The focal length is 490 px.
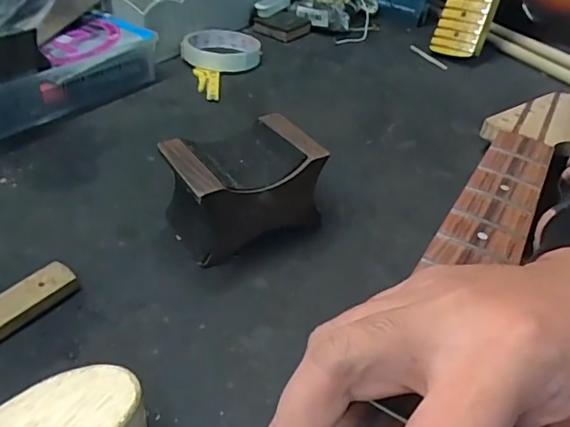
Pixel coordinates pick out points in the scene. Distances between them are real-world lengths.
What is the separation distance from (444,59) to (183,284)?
18.21 inches

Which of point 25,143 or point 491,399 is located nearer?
point 491,399

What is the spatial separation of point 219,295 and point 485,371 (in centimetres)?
17.2

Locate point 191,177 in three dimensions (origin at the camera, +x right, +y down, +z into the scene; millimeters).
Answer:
(-54, -21, 284)

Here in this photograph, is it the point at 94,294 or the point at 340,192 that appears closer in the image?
the point at 94,294

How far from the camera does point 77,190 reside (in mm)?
356

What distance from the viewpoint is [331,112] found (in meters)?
0.49

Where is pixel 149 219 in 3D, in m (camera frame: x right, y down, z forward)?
(-0.094, 0.004, 0.339)

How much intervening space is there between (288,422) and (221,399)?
0.279 feet

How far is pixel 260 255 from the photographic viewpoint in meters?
0.32

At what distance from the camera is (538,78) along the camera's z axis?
1.927ft

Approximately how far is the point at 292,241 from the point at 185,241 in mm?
71

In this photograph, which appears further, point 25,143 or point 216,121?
point 216,121

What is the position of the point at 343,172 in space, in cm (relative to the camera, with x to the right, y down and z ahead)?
(4.8, -3.3, 39.9)

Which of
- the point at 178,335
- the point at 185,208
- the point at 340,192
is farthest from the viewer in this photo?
the point at 340,192

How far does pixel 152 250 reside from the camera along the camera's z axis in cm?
31.8

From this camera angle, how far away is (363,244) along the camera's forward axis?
1.109 feet

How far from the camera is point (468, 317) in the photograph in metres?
0.17

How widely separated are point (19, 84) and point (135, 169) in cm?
11.5

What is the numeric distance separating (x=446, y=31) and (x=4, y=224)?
531 mm

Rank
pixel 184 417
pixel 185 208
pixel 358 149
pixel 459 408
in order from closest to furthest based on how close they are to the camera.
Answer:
1. pixel 459 408
2. pixel 184 417
3. pixel 185 208
4. pixel 358 149

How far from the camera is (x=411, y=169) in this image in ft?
1.35

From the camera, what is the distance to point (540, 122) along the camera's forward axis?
0.45 meters
